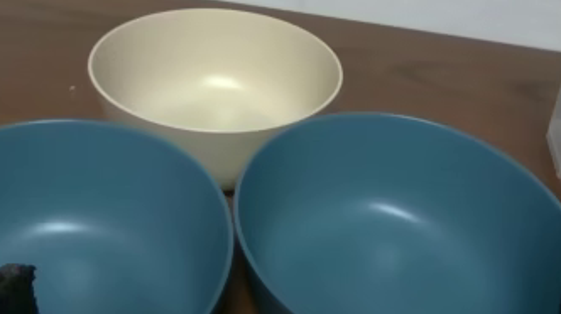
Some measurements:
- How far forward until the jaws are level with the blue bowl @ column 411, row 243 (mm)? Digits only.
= 188
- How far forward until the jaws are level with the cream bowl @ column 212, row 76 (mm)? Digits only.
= 341
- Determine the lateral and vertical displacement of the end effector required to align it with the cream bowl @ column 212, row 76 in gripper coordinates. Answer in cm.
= 6.4 left, 11.3 down
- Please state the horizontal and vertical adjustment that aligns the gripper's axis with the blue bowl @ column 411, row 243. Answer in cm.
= 7.4 right, 15.5 down
